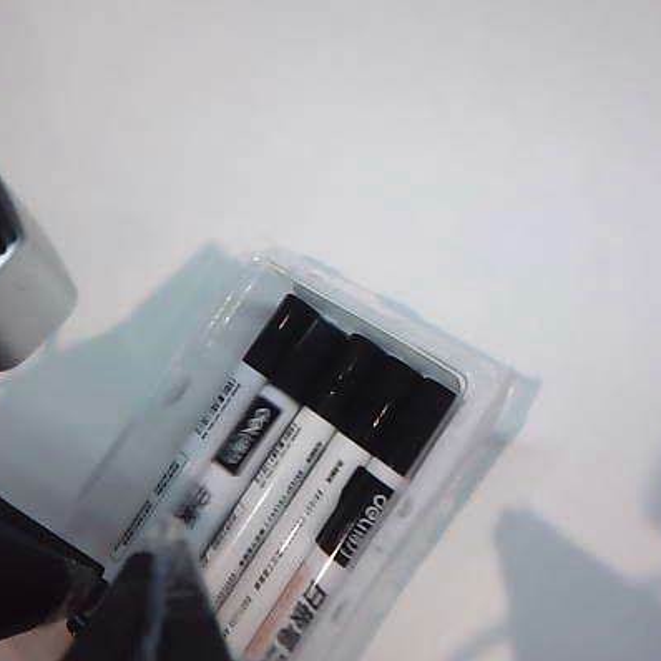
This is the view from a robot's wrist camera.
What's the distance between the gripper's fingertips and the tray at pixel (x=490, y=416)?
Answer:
6.1 inches
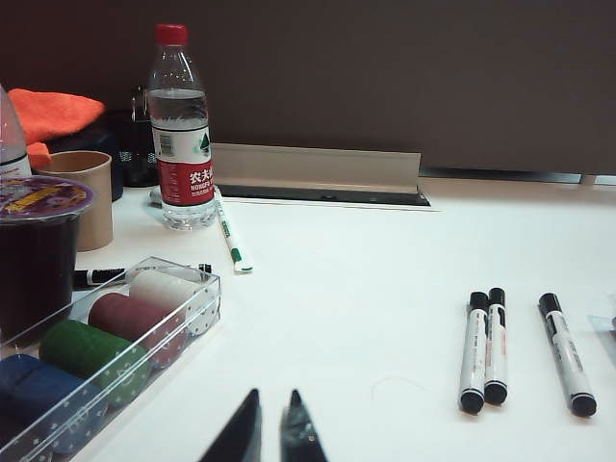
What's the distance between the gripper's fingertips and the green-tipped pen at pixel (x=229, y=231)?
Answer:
17.4 inches
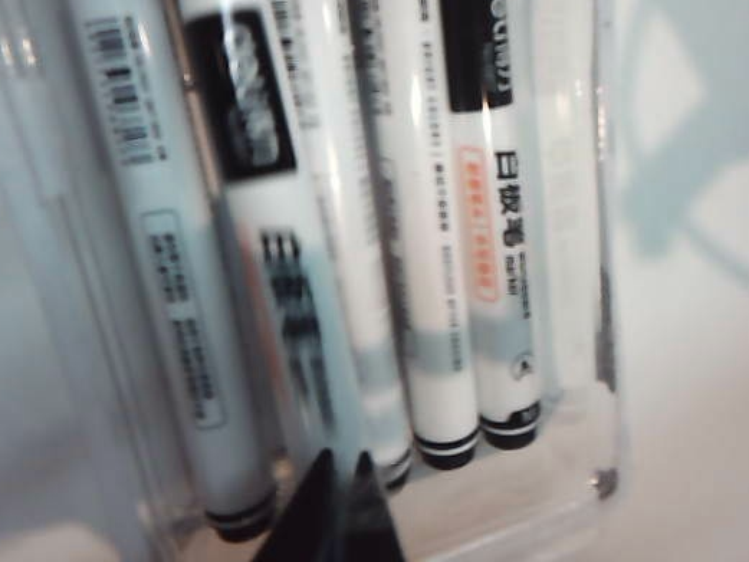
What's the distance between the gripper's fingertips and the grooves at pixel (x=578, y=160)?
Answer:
3.8 inches
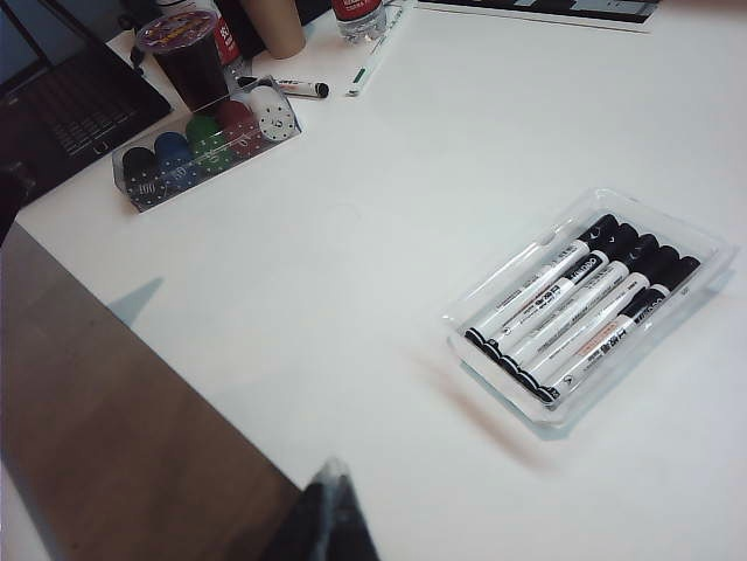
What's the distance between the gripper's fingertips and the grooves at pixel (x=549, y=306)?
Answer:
11.4 inches
